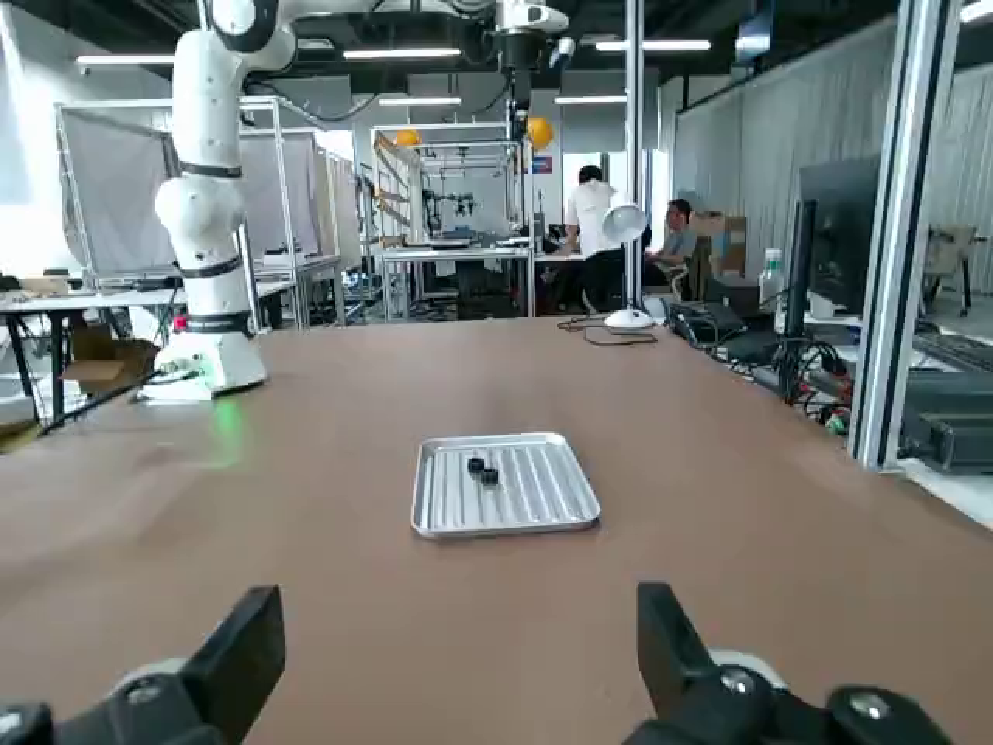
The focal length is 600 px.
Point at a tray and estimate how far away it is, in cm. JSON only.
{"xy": [543, 495], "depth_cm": 67.2}
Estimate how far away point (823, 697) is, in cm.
39.1
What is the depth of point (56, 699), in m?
0.414
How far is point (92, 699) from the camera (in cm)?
41.2
